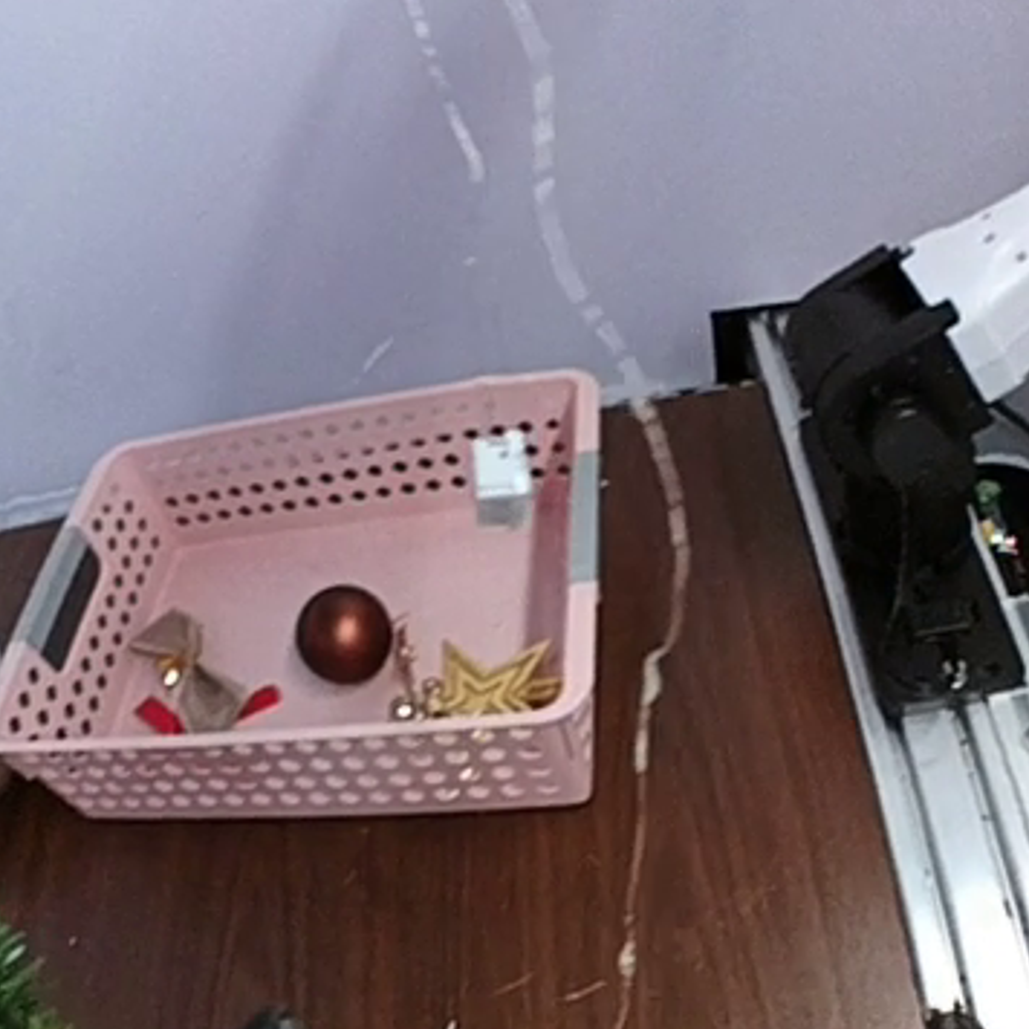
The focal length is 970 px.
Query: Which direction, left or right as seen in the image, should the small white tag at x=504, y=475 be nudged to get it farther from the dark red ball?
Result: Right.
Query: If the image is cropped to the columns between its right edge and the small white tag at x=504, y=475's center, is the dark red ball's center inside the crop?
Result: No.
